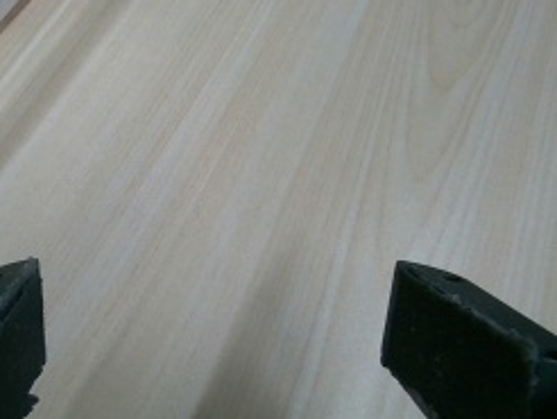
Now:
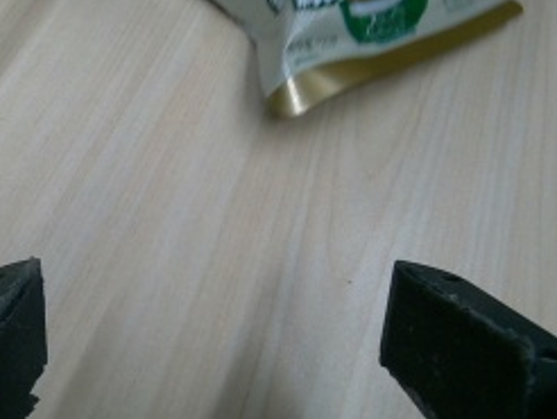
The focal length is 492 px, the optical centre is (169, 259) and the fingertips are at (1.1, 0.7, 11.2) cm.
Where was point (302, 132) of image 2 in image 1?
[356, 134]
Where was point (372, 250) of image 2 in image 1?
[419, 246]
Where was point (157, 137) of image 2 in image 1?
[221, 130]
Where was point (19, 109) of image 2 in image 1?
[94, 99]
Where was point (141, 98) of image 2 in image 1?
[207, 94]
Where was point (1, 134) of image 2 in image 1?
[77, 120]
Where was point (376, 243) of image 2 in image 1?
[424, 240]
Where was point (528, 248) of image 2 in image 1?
out of view
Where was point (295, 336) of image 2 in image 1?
[343, 324]
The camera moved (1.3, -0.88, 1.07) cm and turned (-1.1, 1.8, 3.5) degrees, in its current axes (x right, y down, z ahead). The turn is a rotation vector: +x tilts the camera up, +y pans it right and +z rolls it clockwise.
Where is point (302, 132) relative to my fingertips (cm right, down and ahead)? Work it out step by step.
In image 1: (356, 134)
Lens distortion: small
Corrected for the turn = (356, 134) rotated by (1.1, -1.8, -3.5) degrees = (331, 115)
Disparity in x = 331 − 302 = 29 px
Pixels from centre = 331 − 169 = 162 px
Depth = (focal length × move right − pixels from centre × move ahead) ÷ disparity = (492 × 1.3 − 162 × 1.07) ÷ 29 = (639.6 − 173.34) ÷ 29 = 466.26 ÷ 29 = 16.1 cm
Right of the camera = (x − centre x) × depth ÷ focal length = (302 − 169) × 16.1 ÷ 492 = 4.4 cm
Down from the camera = (y − centre y) × depth ÷ focal length = (132 − 259) × 16.1 ÷ 492 = -4.2 cm
Offset = (right, down, depth) − fingertips = (4.4, -4.2, 16.1) − (1.1, 0.7, 11.2) = (3.3, -4.9, 4.9) cm
If I closed now, would that point be between the fingertips? no
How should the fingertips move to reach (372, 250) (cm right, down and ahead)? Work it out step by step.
In image 1: (419, 246)
Lens distortion: small
Corrected for the turn = (419, 246) rotated by (1.1, -1.8, -3.5) degrees = (399, 222)
Disparity in y = 222 − 250 = -28 px
Pixels from centre = 222 − 259 = -37 px
Depth = (focal length × move down − pixels from centre × move ahead) ÷ disparity = (492 × (-0.88) − (-37) × 1.07) ÷ (-28) = (-432.96 − (-39.59)) ÷ (-28) = -393.37 ÷ (-28) = 14.0 cm
Right of the camera = (x − centre x) × depth ÷ focal length = (372 − 169) × 14.0 ÷ 492 = 5.8 cm
Down from the camera = (y − centre y) × depth ÷ focal length = (250 − 259) × 14.0 ÷ 492 = -0.3 cm
Offset = (right, down, depth) − fingertips = (5.8, -0.3, 14.0) − (1.1, 0.7, 11.2) = (4.7, -1.0, 2.8) cm
If I closed now, would that point be between the fingertips? no
